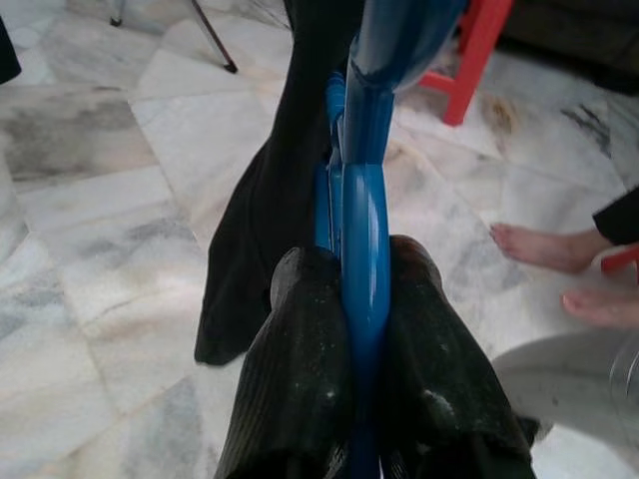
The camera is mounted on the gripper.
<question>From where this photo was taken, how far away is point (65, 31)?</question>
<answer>1164 mm.</answer>
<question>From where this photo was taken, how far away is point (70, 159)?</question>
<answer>960 mm.</answer>
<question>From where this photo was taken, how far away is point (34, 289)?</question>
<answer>812 mm.</answer>
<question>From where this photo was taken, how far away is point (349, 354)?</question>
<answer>63 mm.</answer>
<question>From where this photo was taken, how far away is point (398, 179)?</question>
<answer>1065 mm.</answer>
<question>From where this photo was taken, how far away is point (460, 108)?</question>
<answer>1125 mm.</answer>
